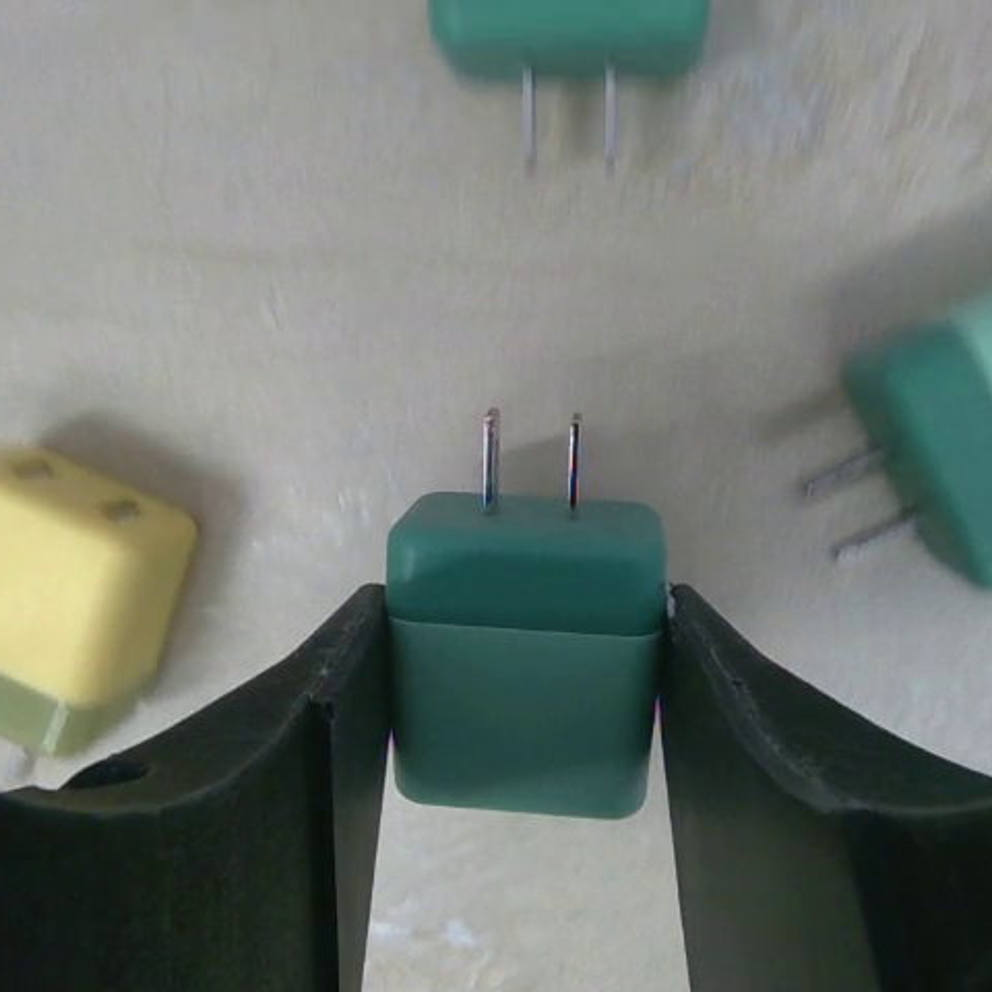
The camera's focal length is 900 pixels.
Input: Compute the depth of the green plug at pixel (523, 573) in camera coordinates. Give it in cm. Tell me briefly.
Output: 13.0 centimetres or so.
